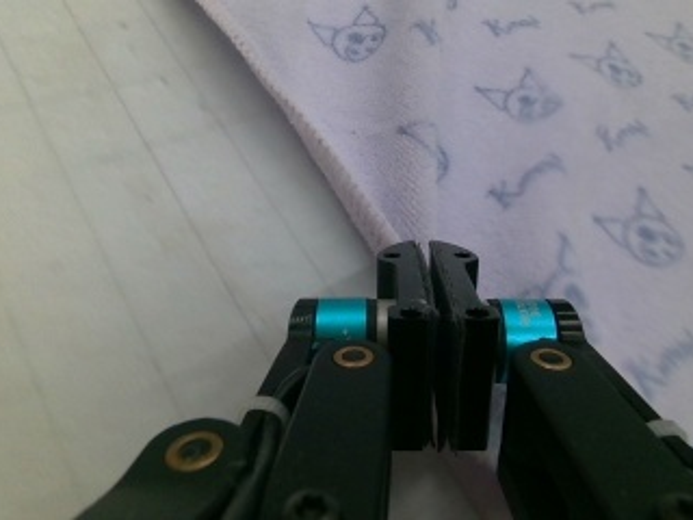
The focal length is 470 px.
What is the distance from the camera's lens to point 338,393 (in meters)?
0.06

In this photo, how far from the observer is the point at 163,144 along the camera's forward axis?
12.6 centimetres

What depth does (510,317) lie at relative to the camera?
0.08m

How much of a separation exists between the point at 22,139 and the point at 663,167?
0.655ft

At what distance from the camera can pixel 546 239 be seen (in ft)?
0.41

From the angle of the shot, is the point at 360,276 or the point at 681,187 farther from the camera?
the point at 681,187

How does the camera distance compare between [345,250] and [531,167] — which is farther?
[531,167]

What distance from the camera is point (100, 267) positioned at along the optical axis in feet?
0.35

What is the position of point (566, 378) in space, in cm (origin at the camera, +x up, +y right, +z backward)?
(-1.6, 3.1, -6.4)

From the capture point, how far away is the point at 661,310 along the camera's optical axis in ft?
0.40

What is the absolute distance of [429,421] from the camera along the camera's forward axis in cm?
7.7

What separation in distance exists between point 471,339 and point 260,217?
67 millimetres

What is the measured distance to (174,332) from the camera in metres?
0.10

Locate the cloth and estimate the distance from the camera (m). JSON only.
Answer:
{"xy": [613, 141], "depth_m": 0.165}

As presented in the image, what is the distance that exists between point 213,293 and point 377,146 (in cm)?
5.9

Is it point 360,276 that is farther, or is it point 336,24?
point 336,24

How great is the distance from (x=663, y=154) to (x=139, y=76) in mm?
180

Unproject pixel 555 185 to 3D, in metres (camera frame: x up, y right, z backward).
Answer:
(0.024, 0.066, -0.145)
